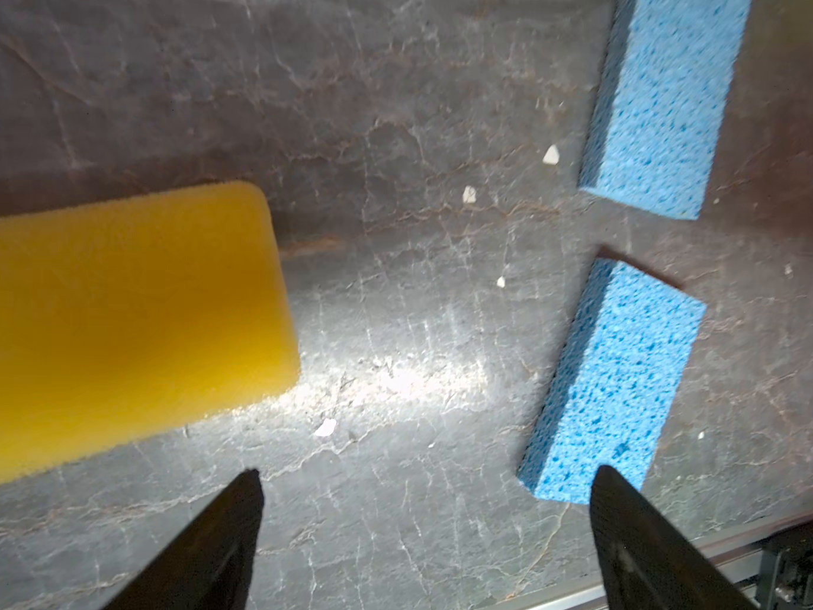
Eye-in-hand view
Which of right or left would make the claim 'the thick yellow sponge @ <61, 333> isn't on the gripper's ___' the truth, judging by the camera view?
right
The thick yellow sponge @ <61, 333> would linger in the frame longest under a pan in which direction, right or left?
left
